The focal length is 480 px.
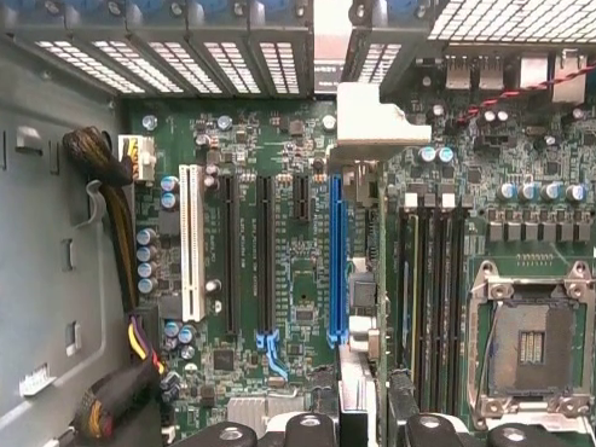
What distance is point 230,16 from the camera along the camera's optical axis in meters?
0.163

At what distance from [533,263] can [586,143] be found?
7.6cm

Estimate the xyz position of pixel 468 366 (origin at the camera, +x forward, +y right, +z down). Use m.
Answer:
(0.271, 0.101, 0.085)

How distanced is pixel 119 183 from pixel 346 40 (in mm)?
120

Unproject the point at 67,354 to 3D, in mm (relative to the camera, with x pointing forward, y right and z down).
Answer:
(218, -104, 59)

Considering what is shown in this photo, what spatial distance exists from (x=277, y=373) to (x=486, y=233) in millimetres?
147

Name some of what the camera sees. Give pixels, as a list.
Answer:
- gpu (357, 394)

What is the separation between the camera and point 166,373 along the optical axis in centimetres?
27.9

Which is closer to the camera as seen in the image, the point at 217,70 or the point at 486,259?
the point at 217,70

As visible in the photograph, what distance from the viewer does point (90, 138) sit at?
210 millimetres

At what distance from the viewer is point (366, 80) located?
9.10 inches

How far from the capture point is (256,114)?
0.895 feet

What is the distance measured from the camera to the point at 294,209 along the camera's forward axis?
26.8 centimetres

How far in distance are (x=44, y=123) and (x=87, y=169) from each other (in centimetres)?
2.4

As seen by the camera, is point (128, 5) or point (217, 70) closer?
point (128, 5)

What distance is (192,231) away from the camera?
10.41 inches

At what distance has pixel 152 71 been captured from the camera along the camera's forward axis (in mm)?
220

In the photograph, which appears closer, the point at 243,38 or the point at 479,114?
the point at 243,38
